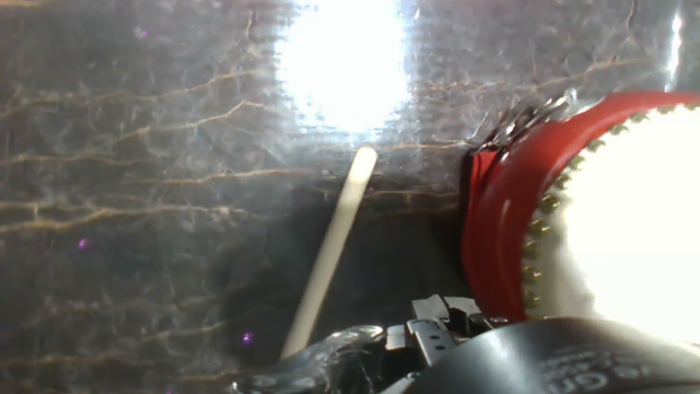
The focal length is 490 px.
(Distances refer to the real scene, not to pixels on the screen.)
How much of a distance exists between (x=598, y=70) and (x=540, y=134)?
9.9cm

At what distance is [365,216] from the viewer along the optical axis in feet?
1.156

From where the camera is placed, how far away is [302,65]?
0.333 m

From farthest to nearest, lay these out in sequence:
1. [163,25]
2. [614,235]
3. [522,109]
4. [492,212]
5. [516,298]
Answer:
[522,109] > [163,25] > [492,212] > [516,298] > [614,235]

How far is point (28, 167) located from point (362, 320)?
0.252m

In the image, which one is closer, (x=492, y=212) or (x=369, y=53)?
(x=492, y=212)

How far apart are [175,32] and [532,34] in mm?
238

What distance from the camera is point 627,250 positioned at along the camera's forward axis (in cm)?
24.6

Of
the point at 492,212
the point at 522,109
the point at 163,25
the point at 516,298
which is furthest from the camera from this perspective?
the point at 522,109

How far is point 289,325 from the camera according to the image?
36.3 cm

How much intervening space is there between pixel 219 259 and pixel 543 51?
267mm

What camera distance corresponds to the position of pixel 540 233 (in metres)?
0.250

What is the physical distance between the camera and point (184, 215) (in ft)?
1.134

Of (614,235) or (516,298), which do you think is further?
(516,298)

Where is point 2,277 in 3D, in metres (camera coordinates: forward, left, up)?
(0.346, 0.248, -0.054)

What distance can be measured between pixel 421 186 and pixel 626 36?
0.568ft

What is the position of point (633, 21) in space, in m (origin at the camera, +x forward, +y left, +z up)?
(0.340, -0.189, 0.123)

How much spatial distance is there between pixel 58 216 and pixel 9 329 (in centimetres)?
9.3

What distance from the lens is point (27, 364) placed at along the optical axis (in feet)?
1.173

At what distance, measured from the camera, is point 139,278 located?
0.352 m

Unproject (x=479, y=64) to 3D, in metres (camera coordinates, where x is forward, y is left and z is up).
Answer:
(0.339, -0.084, 0.093)

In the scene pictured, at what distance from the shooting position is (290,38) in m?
0.330
